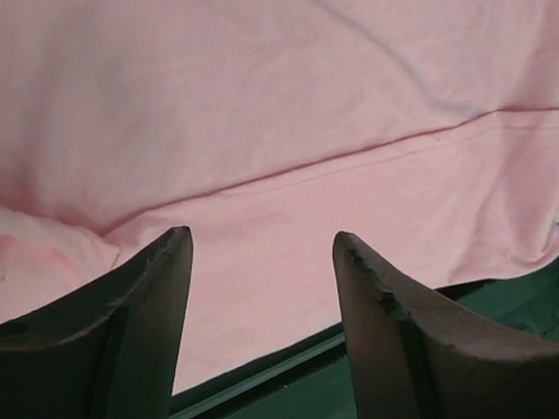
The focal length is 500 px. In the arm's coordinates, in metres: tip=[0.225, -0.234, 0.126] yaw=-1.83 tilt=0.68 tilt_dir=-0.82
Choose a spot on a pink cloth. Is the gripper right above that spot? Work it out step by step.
Pink cloth: pixel (271, 58)
Going straight down, the gripper lands at: (172, 150)
Gap right in the picture ~ 0.053 m
Gap up in the picture ~ 0.045 m
Picture right, in the arm's axes = (cos(yaw), sin(yaw)) = (cos(-1.83), sin(-1.83)) = (-0.256, -0.967)
Picture up, in the arm's axes = (-sin(yaw), cos(yaw)) = (0.967, -0.256)
Move = gap right * picture right + gap up * picture up = 0.053 * (-0.256, -0.967) + 0.045 * (0.967, -0.256) = (0.030, -0.063) m
Target = tip + move = (0.225, -0.234) + (0.030, -0.063) = (0.255, -0.297) m
Distance to move = sqrt(0.030**2 + (-0.063)**2) = 0.070 m
Lined up (within 0.02 m)? 0.070 >= 0.02, so no
